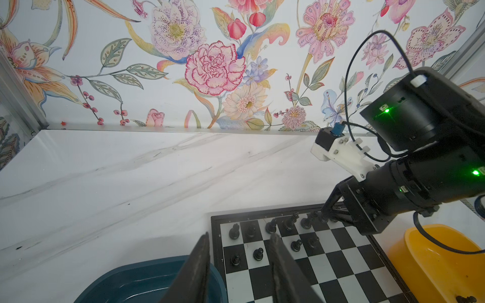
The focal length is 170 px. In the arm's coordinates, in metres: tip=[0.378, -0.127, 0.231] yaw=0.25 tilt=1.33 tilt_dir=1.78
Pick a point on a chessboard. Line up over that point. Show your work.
Chessboard: pixel (347, 268)
Where the gripper would land: below the picture
Gap right in the picture ~ 0.224 m
Gap up in the picture ~ 0.053 m
Picture right, in the arm's axes = (cos(yaw), sin(yaw)) = (cos(0.25), sin(0.25)) = (0.969, 0.247)
Picture up, in the arm's axes = (-sin(yaw), cos(yaw)) = (-0.247, 0.969)
Move = gap right * picture right + gap up * picture up = 0.224 * (0.969, 0.247) + 0.053 * (-0.247, 0.969) = (0.204, 0.107) m
New position = tip + move = (0.378, -0.127) + (0.204, 0.107) = (0.582, -0.020) m
Length of the move = sqrt(0.204**2 + 0.107**2) = 0.230 m
Lined up before moving (within 0.02 m)? 0.230 >= 0.02, so no
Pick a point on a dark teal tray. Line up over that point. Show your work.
Dark teal tray: pixel (139, 282)
Where the gripper would land: below the picture
Gap right in the picture ~ -0.100 m
Gap up in the picture ~ 0.025 m
Picture right, in the arm's axes = (cos(yaw), sin(yaw)) = (cos(0.25), sin(0.25)) = (0.969, 0.247)
Picture up, in the arm's axes = (-sin(yaw), cos(yaw)) = (-0.247, 0.969)
Move = gap right * picture right + gap up * picture up = -0.100 * (0.969, 0.247) + 0.025 * (-0.247, 0.969) = (-0.103, 0.000) m
New position = tip + move = (0.378, -0.127) + (-0.103, 0.000) = (0.275, -0.127) m
Length of the move = sqrt((-0.103)**2 + 0.000**2) = 0.103 m
Lined up before moving (within 0.02 m)? 0.103 >= 0.02, so no
